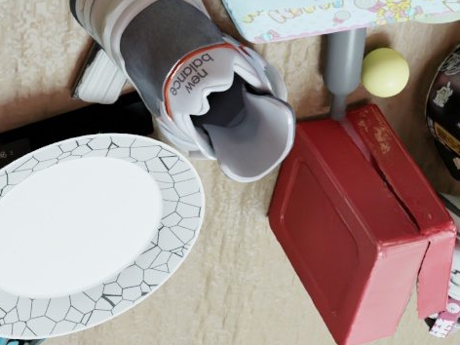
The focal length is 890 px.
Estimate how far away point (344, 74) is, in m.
0.690
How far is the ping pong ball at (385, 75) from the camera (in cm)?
72.8
